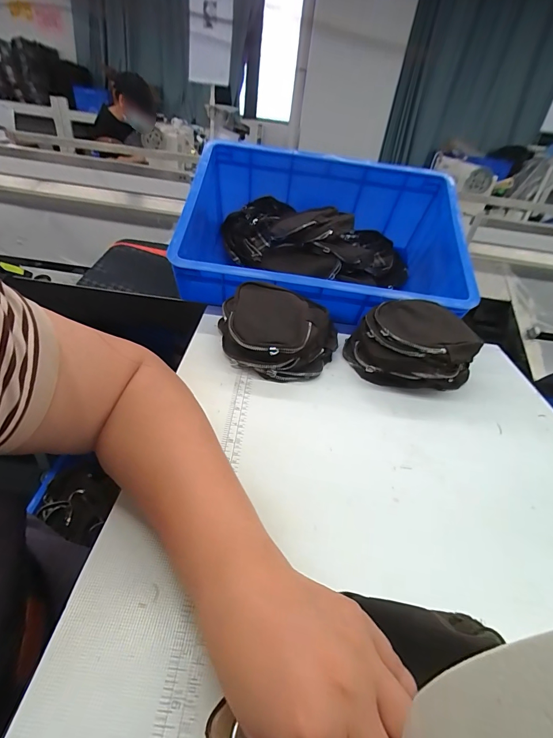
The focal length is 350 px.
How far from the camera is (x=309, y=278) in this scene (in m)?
0.553

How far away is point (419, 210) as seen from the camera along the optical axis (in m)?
0.780

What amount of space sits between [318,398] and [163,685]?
1.003ft

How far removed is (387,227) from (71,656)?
0.896 metres

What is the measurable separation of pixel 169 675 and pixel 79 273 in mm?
787

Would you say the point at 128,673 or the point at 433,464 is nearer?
the point at 128,673

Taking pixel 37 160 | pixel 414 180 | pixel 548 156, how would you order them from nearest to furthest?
pixel 414 180 → pixel 37 160 → pixel 548 156

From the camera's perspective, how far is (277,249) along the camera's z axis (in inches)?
27.93

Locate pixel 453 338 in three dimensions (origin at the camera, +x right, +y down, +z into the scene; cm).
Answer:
(23.8, -4.1, 47.2)

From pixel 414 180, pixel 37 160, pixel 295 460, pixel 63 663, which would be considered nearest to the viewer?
pixel 63 663

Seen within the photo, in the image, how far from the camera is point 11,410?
22.7 centimetres

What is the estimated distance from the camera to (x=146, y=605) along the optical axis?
0.242 meters

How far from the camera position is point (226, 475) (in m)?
0.261

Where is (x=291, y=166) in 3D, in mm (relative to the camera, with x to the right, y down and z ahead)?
(31, -419, 719)

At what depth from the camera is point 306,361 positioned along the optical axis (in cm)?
48.2

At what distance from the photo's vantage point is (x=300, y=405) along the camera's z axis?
42.8 cm

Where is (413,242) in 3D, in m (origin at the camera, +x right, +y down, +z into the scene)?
(0.334, -0.308, 0.850)

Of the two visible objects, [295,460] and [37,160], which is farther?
[37,160]

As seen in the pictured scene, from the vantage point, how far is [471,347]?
467 mm

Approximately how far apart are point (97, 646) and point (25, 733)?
46 millimetres

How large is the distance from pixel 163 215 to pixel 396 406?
2.566 ft

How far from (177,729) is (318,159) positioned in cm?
84.1

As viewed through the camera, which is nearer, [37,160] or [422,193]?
[422,193]
